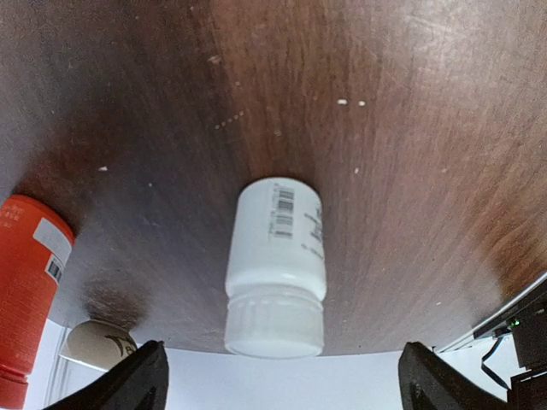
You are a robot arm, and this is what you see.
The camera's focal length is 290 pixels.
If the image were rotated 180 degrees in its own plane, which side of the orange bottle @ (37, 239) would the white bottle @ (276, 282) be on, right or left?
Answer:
left
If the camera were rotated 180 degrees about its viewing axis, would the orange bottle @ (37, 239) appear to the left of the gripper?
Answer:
no
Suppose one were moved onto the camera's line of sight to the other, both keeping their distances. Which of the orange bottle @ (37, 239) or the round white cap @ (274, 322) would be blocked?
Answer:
the orange bottle
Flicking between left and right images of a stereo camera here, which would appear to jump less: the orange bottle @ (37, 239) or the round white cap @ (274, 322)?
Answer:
the orange bottle
